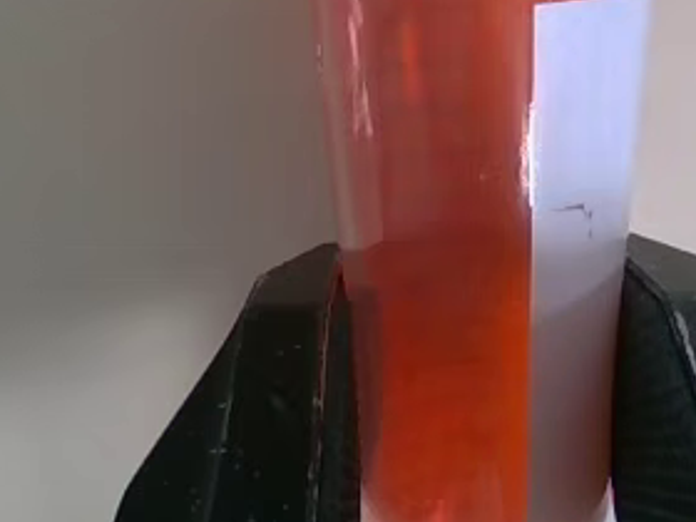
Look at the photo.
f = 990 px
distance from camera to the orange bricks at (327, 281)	can't see any orange bricks
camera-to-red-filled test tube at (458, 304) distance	3.3in
